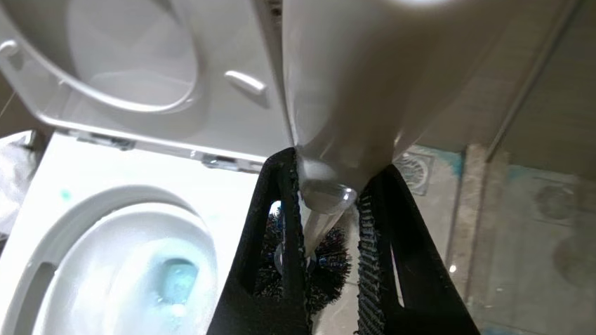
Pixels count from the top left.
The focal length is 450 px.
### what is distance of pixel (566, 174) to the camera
100.2 centimeters

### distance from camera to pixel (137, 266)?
75.8 centimeters

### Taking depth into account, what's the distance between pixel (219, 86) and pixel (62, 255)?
39.7 centimeters

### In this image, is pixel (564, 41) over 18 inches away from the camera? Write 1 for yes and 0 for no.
1

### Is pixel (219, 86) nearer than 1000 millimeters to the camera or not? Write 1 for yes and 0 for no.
1

